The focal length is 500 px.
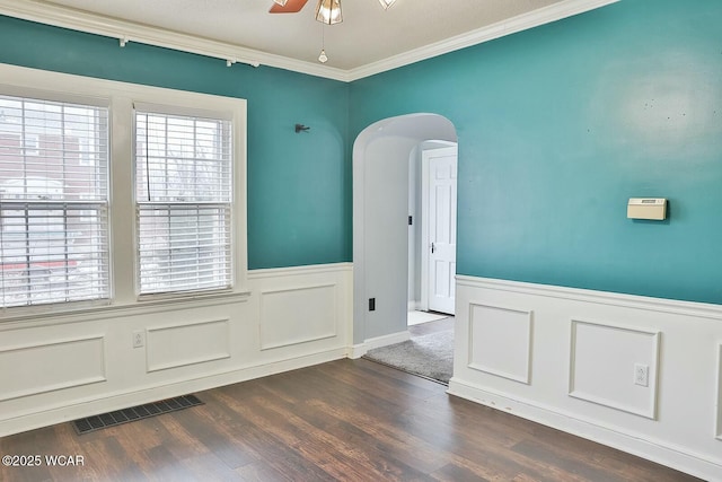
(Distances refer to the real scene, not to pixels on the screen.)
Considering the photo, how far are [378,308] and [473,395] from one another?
154 cm

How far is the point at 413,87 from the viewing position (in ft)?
13.2

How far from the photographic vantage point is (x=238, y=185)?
12.6ft

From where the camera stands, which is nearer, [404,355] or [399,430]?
[399,430]

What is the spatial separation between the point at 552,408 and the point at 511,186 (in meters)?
1.46

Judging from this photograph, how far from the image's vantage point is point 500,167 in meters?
3.46

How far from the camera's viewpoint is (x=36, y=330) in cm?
311

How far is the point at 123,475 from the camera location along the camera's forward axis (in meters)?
2.59

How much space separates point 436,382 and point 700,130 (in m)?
2.48

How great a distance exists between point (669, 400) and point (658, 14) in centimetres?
207

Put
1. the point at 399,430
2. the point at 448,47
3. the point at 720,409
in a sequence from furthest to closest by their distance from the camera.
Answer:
the point at 448,47 > the point at 399,430 > the point at 720,409

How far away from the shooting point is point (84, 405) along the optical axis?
3.27 metres

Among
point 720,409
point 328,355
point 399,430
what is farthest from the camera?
point 328,355

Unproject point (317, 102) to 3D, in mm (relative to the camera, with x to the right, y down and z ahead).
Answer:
(-381, -1216, 4398)

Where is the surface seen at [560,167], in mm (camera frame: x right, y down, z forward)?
(1245, -458, 3139)

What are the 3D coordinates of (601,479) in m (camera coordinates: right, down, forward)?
(1.23, 1.22, 2.56)

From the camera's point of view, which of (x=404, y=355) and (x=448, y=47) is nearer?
(x=448, y=47)

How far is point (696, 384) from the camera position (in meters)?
2.60

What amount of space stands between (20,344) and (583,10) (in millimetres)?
3937

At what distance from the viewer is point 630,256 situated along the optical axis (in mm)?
2846

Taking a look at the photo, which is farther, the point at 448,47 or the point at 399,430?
the point at 448,47

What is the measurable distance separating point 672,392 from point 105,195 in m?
3.58

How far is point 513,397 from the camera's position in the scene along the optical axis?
3.40 meters
